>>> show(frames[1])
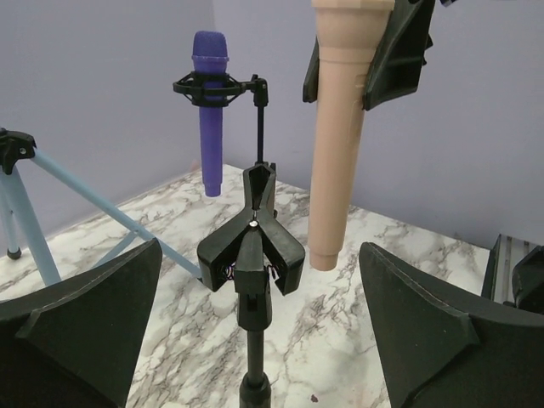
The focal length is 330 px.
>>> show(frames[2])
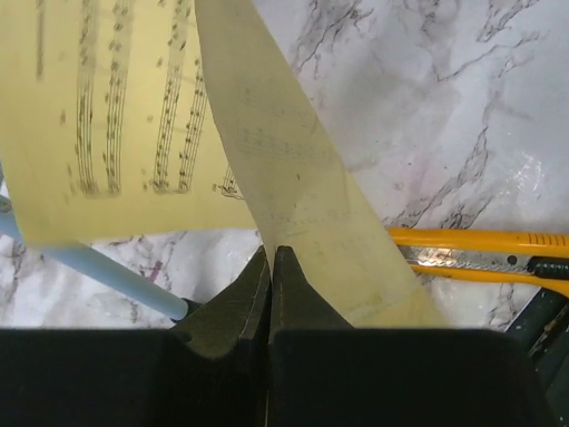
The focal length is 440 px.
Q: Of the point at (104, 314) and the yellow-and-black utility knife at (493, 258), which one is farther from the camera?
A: The point at (104, 314).
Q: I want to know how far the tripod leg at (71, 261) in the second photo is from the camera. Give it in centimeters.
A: About 21.1 centimeters.
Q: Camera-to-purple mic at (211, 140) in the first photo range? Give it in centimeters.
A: About 48.4 centimeters.
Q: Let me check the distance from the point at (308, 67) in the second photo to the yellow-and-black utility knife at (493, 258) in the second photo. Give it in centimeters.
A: About 16.1 centimeters.
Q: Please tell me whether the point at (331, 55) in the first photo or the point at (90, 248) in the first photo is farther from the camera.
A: The point at (90, 248) in the first photo.
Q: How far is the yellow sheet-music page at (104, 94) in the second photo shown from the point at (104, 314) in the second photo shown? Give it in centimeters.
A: About 17.8 centimeters.
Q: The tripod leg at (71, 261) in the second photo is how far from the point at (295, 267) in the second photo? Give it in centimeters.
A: About 13.9 centimeters.
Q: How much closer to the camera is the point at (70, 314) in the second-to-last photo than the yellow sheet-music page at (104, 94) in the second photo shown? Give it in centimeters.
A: 13.2 centimeters.
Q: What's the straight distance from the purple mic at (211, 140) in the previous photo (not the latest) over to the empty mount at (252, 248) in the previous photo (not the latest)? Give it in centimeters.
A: About 35.5 centimeters.
